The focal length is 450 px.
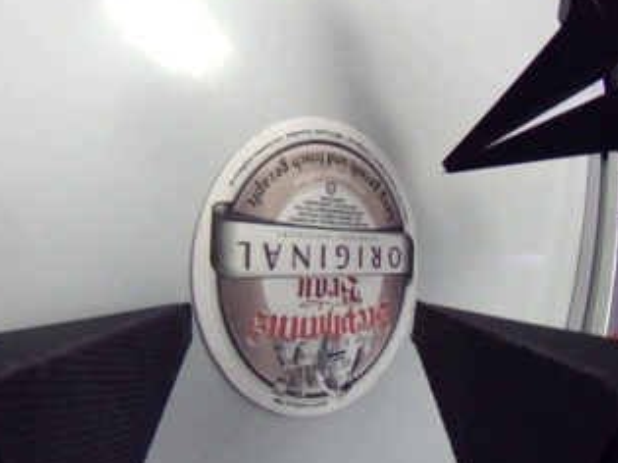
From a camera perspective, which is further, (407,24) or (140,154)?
(407,24)

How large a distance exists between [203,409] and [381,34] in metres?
0.159

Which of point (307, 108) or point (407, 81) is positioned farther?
point (407, 81)

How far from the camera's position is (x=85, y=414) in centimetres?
6.6

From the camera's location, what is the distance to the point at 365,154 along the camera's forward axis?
16.5cm

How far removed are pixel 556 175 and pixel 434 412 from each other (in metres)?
0.230

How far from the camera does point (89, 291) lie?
0.326ft

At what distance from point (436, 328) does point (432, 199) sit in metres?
0.103

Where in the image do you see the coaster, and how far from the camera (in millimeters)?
[309, 263], 145 millimeters

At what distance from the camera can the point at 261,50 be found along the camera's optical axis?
0.133m

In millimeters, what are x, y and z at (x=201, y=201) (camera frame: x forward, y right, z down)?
(120, -30, -8)

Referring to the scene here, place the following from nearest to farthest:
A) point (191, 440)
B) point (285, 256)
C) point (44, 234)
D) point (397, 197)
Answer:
point (44, 234) → point (191, 440) → point (285, 256) → point (397, 197)

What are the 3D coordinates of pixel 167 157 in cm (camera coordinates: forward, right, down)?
(11.3, -3.8, -1.9)

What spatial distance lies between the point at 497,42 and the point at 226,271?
0.243 metres

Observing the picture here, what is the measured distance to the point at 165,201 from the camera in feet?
0.372

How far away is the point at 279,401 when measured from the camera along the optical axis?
137 mm

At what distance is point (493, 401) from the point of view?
7.4 cm

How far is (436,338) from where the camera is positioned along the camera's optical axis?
100 millimetres
